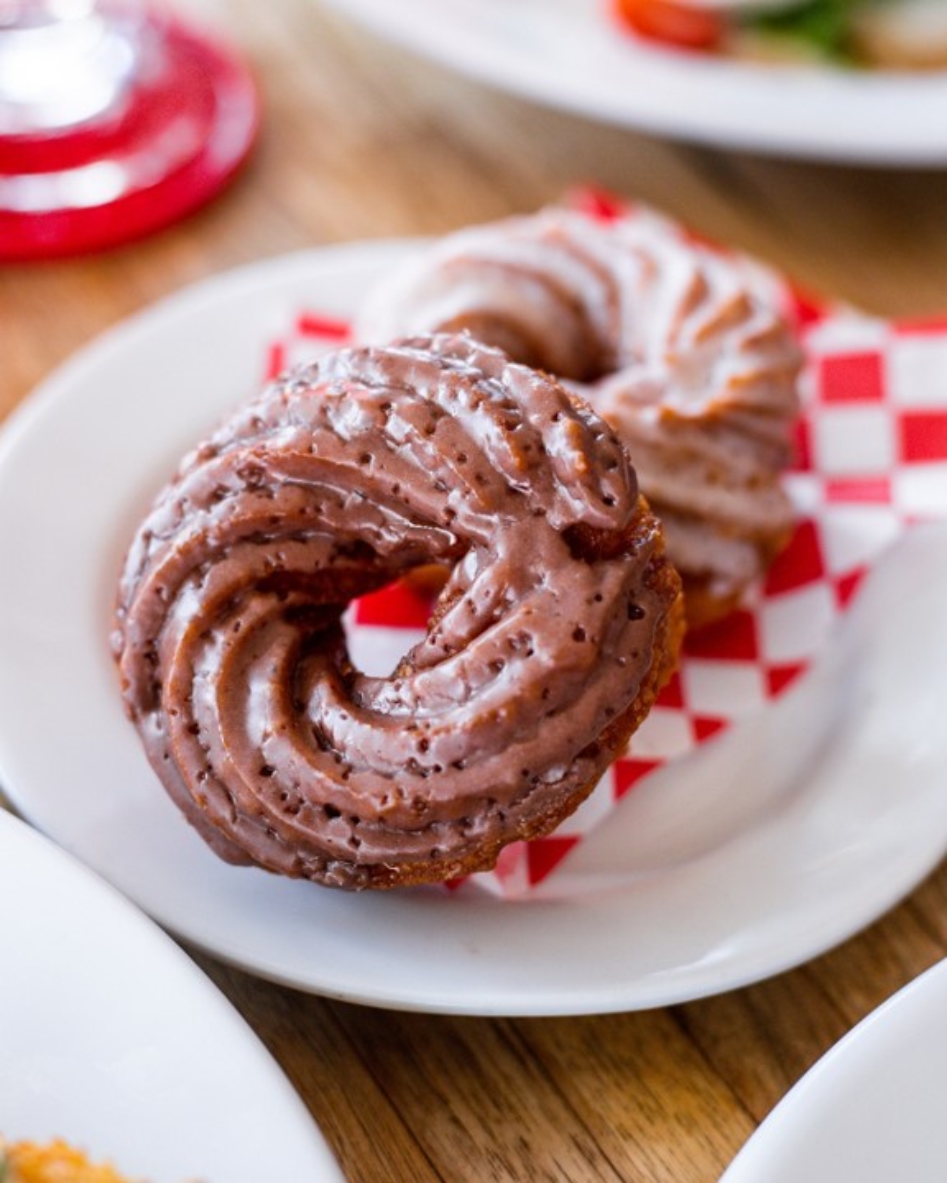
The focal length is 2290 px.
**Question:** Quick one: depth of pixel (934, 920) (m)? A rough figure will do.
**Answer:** 0.38 m

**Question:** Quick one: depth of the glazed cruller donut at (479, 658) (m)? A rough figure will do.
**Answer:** 0.33 m

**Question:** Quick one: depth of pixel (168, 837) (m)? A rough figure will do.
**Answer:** 0.37 m

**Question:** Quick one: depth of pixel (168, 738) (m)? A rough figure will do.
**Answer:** 0.35 m

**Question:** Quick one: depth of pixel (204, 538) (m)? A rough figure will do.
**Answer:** 0.35 m

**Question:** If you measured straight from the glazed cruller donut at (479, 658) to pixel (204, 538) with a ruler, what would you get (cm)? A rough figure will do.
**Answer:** 5 cm

